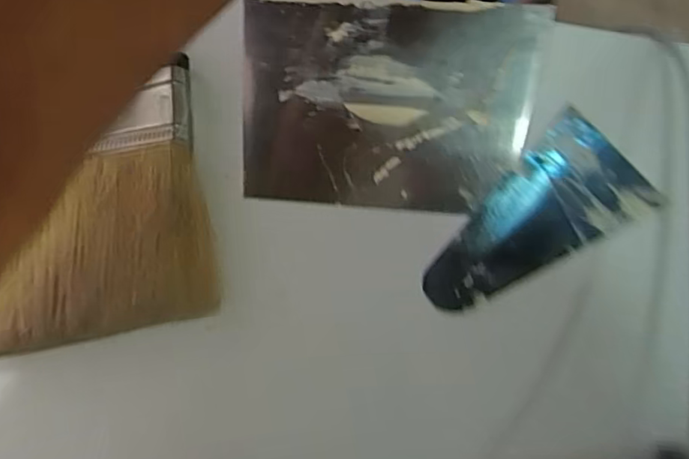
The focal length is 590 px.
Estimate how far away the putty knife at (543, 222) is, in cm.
24.2
